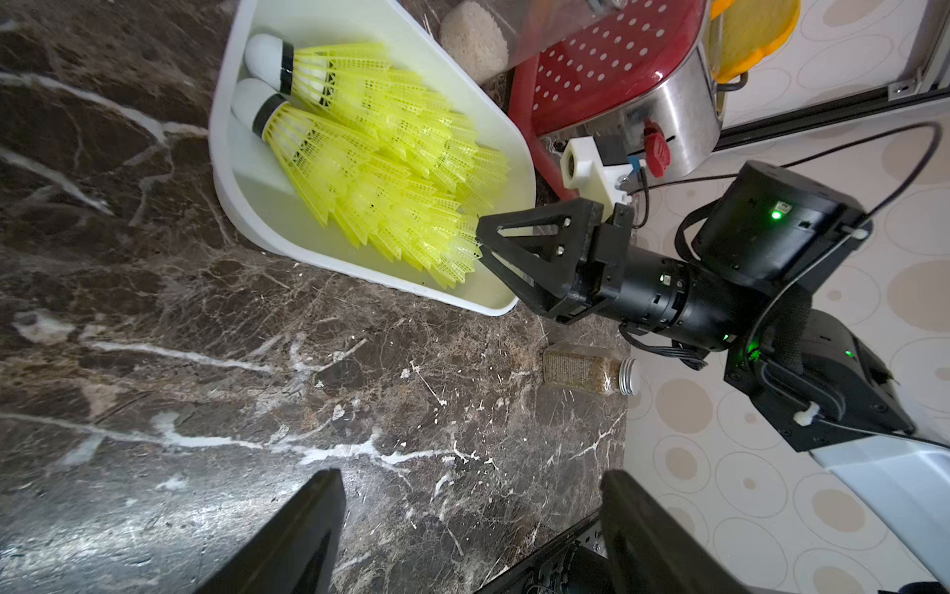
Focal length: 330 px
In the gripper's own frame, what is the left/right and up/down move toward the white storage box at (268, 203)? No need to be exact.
Correction is 126 mm to the left and 43 mm up.
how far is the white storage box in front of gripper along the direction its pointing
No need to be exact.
Estimated 148 mm.
